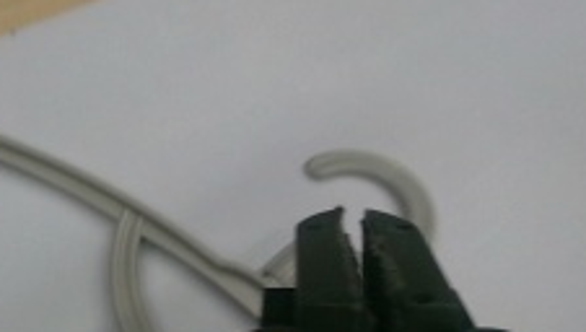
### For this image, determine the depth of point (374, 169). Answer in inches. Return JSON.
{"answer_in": 9.9}

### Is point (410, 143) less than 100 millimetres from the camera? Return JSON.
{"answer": false}

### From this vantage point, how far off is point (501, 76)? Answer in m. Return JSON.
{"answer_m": 0.303}

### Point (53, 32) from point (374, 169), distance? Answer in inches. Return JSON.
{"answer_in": 6.8}

